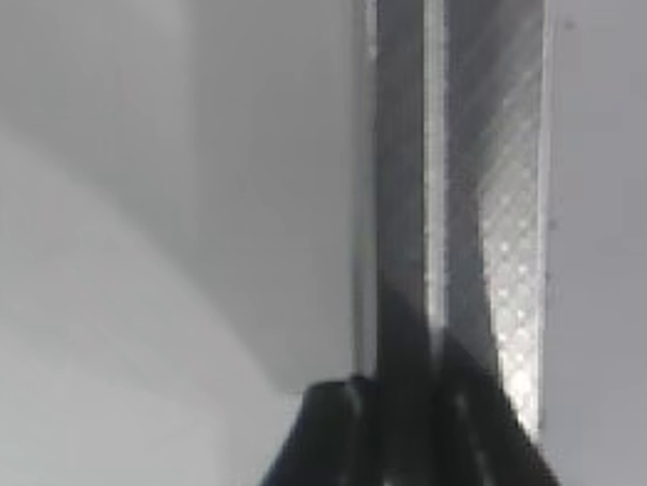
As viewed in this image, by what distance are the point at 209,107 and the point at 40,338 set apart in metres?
0.033

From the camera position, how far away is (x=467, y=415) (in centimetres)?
10.7

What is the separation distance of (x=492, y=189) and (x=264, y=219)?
0.091ft

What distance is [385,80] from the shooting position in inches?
4.20

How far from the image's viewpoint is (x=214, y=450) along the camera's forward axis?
0.141 meters

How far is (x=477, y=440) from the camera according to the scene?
0.337 feet

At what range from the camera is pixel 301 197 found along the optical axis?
0.127m

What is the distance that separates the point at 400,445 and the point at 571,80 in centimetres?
4.1

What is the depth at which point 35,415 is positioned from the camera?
0.139 meters

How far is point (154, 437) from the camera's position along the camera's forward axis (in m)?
0.140

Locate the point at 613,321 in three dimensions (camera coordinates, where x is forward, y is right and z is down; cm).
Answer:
(12.3, 2.9, 0.8)

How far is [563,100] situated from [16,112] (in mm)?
54

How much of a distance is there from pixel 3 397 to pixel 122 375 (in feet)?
0.043

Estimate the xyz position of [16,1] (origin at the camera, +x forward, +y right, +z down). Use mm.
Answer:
(118, -30, -23)

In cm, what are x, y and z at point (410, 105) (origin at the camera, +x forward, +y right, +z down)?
(10.7, 0.8, -1.2)

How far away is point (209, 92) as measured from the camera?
122mm

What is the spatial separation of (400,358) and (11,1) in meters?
0.051

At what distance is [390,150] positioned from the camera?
0.359 ft
